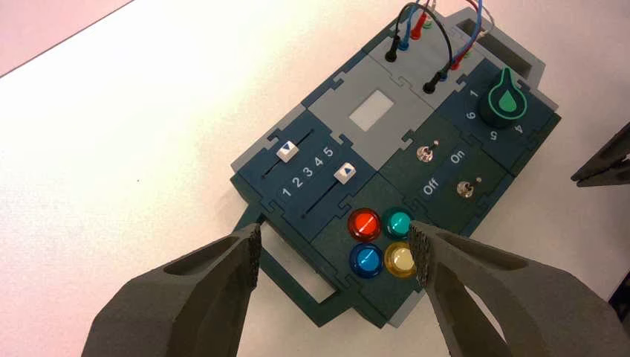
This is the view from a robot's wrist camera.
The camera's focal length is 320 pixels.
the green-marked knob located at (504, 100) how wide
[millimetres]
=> 45mm
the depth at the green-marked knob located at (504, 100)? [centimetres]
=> 34cm
